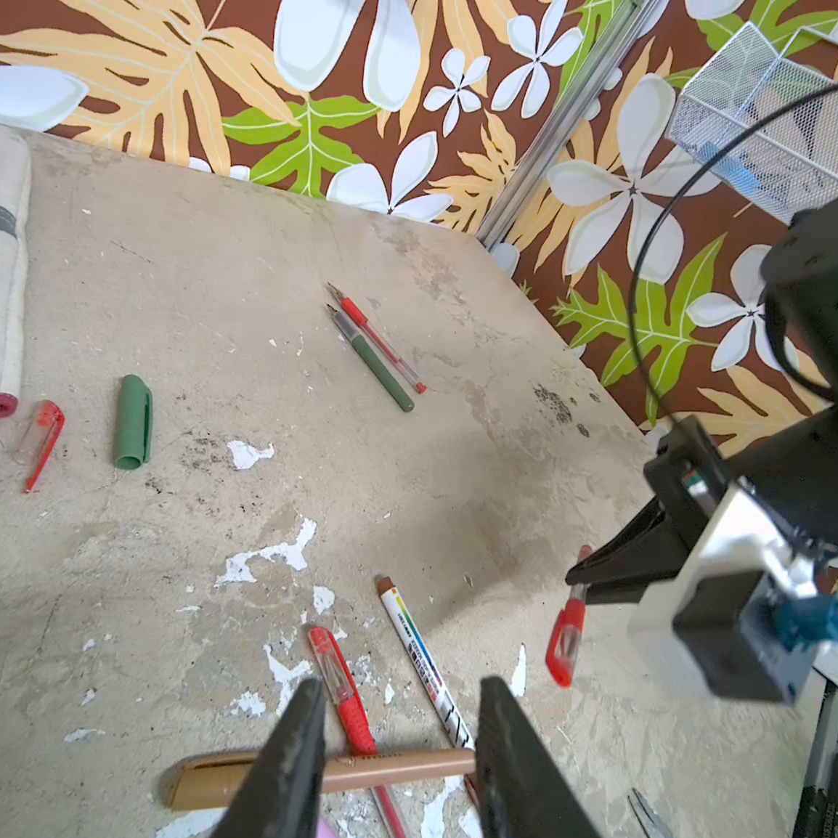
### Is the bare green pen at column 354, row 337 positioned to the left or right of the gripper in this frame?
left

### What forward distance along the tool axis separates the fingertips from the bare green pen at column 354, row 337, in m?
0.360

